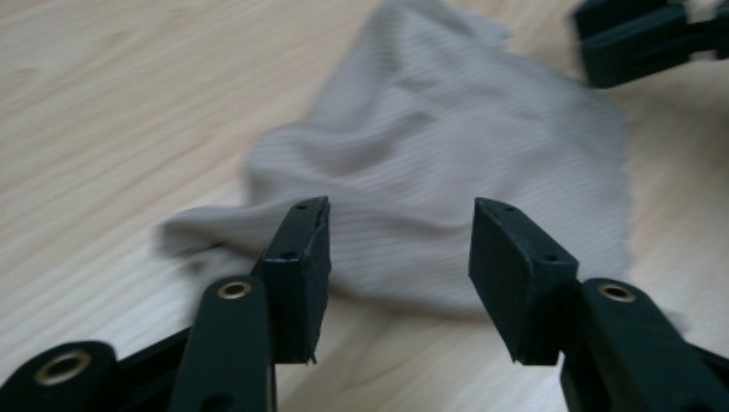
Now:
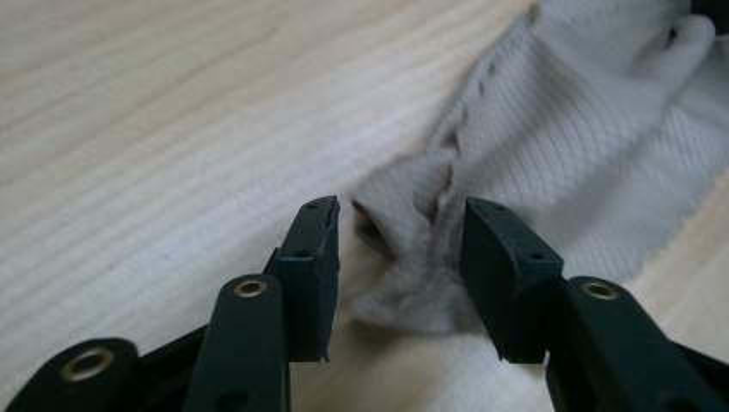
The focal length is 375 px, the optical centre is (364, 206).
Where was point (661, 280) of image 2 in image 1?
hidden
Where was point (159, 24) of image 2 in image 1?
[110, 142]
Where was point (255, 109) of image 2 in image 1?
[186, 209]
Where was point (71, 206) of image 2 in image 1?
[22, 310]
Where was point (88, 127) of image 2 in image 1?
[44, 238]
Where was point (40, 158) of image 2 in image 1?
[0, 269]
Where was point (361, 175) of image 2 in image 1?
hidden
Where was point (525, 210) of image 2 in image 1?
[416, 284]
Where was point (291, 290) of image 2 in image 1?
on the gripper
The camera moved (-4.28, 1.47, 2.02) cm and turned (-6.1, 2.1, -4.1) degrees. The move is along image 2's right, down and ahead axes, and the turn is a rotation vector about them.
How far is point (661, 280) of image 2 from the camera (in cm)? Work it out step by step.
Same point in image 1: hidden, so can't triangulate
Depth ≈ 13.3 cm
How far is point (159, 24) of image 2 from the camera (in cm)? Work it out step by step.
Same point in image 1: (110, 142)
Lens distortion: small
Without the rotation = (110, 142) rotated by (6.1, -2.1, 4.1) degrees = (89, 78)
Disparity in x = 89 − 159 = -70 px
Pixels from centre = 89 − 364 = -275 px
Depth = (focal length × move right − pixels from centre × move ahead) ÷ disparity = (375 × (-4.28) − (-275) × 2.02) ÷ (-70) = (-1605 − (-555.5)) ÷ (-70) = -1049.5 ÷ (-70) = 15.0 cm
